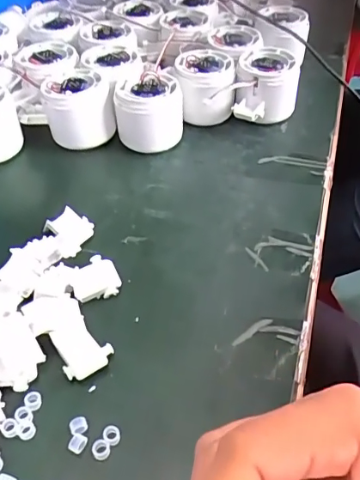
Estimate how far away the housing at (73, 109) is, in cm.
43.6
